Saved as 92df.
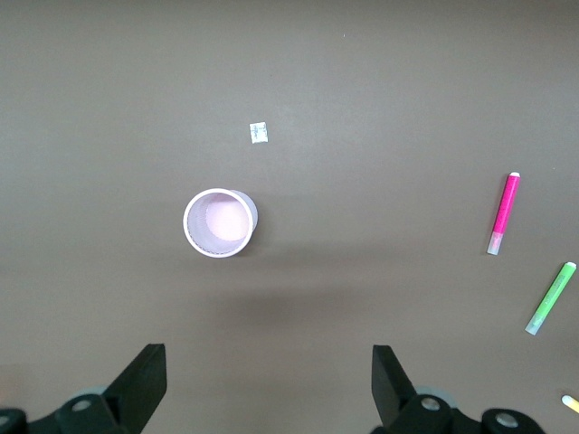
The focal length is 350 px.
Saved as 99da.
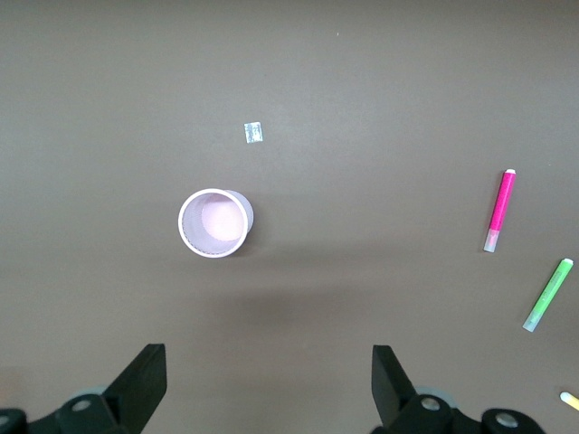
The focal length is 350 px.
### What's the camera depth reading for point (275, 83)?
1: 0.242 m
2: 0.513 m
2

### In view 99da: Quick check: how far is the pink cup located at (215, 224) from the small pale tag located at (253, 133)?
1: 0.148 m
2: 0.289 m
1

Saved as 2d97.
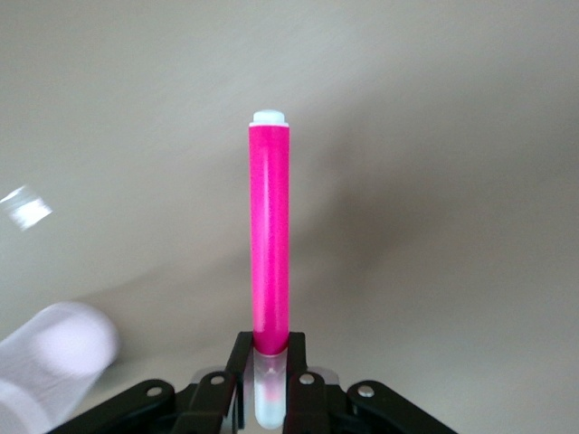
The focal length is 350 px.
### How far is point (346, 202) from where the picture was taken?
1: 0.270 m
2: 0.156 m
1

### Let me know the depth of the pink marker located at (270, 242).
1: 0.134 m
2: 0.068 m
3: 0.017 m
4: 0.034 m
1

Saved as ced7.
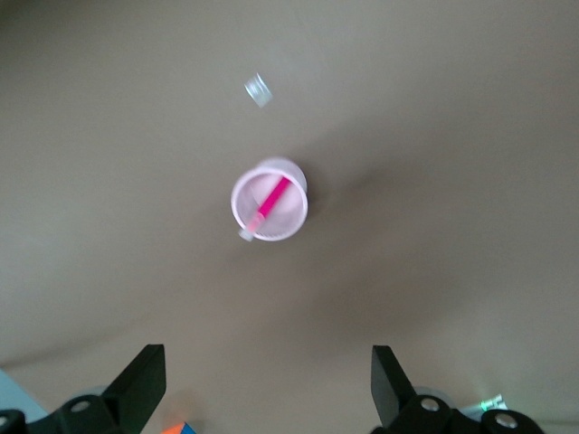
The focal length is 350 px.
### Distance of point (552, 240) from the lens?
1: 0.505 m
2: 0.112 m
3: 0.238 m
1

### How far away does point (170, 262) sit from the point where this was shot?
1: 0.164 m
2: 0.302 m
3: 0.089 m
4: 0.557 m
4

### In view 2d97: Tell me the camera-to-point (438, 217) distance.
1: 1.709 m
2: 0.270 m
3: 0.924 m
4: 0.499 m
2

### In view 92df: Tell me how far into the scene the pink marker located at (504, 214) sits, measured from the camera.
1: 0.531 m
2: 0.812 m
1

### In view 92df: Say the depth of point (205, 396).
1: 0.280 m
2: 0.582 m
2

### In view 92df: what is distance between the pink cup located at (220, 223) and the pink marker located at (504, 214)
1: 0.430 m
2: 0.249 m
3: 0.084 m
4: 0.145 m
1

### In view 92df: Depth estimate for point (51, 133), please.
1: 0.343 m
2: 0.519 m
2

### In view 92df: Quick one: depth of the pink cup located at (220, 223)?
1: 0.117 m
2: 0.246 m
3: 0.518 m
3

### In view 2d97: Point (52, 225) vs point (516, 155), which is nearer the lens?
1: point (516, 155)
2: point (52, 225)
1

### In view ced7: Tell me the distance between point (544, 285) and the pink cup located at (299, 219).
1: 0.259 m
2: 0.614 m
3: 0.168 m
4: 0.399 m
4

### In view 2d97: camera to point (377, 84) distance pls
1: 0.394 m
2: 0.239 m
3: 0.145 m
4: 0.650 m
2

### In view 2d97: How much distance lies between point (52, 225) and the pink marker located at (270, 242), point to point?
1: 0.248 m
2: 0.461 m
1

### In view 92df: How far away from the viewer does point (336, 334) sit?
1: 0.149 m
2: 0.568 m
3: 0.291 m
2

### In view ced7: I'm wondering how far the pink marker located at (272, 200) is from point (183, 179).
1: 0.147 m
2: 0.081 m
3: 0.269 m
1

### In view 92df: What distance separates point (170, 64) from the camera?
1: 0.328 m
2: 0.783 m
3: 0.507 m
3

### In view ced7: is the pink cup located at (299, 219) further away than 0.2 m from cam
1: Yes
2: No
1

